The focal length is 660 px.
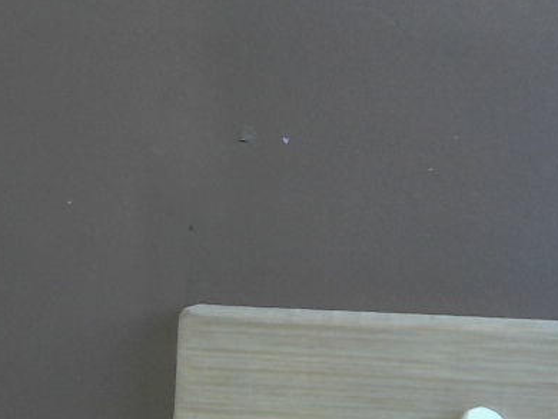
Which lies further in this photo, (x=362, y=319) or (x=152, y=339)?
(x=152, y=339)

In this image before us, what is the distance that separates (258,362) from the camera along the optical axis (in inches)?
9.21

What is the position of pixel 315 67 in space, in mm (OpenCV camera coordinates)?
(14, -54, 253)

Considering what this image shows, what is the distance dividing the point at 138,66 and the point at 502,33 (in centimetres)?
14.0

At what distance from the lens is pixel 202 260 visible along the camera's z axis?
25.8 centimetres

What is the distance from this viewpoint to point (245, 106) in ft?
0.844

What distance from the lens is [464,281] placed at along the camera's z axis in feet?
0.780

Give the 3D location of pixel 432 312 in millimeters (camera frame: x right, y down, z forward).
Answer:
(57, 38, 239)

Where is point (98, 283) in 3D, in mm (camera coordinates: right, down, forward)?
(-70, 29, 265)

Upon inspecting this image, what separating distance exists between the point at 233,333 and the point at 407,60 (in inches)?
4.69

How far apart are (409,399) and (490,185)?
83mm

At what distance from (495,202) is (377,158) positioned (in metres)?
0.047

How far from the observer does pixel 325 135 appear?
0.823ft

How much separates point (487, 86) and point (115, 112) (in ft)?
0.470

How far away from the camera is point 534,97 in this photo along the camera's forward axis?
0.775ft

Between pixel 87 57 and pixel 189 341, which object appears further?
pixel 87 57

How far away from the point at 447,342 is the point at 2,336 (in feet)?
0.567

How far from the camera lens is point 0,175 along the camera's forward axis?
0.275 meters

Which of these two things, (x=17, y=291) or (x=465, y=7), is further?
(x=17, y=291)

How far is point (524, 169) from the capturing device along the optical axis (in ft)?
0.773

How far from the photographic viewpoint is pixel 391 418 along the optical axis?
0.223 m
